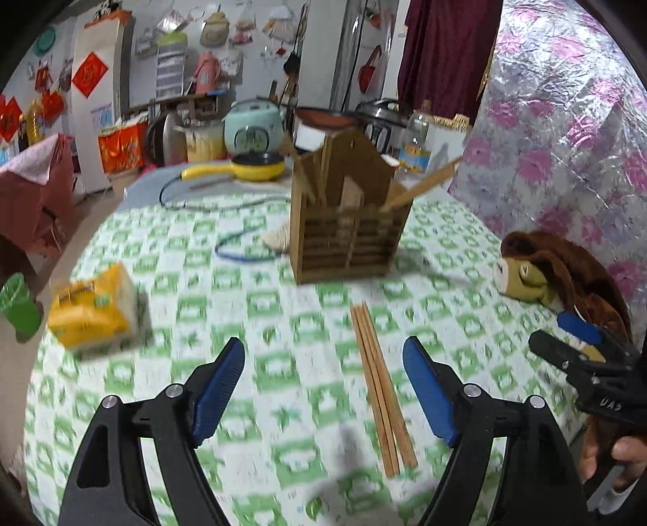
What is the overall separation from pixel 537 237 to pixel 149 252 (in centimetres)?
85.8

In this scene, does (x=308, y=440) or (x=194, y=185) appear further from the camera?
(x=194, y=185)

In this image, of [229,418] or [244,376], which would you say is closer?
[229,418]

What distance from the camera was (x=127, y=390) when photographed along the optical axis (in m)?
0.184

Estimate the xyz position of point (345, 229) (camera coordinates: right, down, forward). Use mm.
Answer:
(25, -57, 299)

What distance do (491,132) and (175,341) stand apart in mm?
903

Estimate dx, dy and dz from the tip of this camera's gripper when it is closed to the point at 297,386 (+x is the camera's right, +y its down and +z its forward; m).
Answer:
(-0.028, 0.077, 0.103)

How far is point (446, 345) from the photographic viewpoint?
0.290 meters

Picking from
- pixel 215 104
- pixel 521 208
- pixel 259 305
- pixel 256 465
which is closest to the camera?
pixel 256 465

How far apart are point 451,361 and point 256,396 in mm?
234

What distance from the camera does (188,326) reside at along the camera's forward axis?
26.1 cm

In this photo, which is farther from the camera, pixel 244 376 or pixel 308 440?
pixel 244 376

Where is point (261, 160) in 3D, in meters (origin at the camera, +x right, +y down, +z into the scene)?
(-0.172, -0.315, 0.614)

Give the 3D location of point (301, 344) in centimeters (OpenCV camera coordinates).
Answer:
(-2.6, 7.7, 27.1)

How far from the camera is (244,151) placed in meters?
0.722

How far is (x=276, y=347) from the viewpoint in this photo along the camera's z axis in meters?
0.264

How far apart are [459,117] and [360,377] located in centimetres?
82.6

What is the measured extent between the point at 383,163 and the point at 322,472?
367mm

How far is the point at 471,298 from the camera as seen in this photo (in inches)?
14.18

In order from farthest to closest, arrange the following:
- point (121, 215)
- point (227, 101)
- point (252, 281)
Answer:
point (227, 101)
point (121, 215)
point (252, 281)

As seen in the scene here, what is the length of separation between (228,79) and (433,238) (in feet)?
7.070

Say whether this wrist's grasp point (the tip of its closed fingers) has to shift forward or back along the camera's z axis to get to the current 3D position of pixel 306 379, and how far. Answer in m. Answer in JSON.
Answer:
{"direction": "forward", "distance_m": 0.110}

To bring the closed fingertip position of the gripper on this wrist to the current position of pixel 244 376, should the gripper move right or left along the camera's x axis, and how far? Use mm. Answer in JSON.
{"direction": "left", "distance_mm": 82}

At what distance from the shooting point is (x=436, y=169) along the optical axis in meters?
0.890

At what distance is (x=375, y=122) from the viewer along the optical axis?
0.798m

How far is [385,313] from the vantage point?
321 mm

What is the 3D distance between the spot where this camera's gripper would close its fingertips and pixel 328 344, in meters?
0.152
